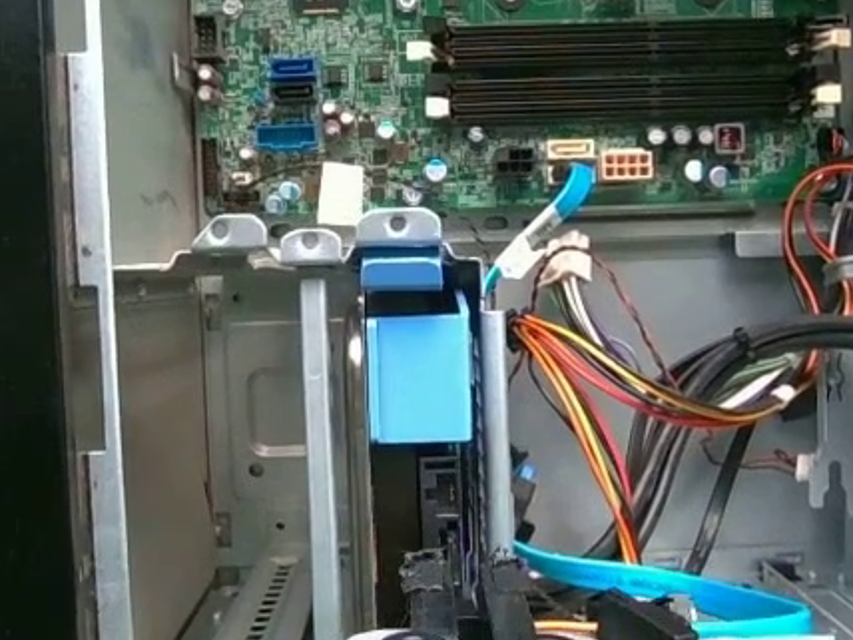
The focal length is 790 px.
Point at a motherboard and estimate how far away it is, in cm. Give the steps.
Location: (451, 6)
Endpoints: (194, 18), (832, 18)
Span in the image = 832 − 194 = 638 px
Real span ≈ 23.5 cm
Distance from the camera = focal length × real span / span in the image = 790 × 23.5 / 638 = 29.1 cm
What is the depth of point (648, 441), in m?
0.26
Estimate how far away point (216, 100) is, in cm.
29.2
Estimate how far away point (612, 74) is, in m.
0.29
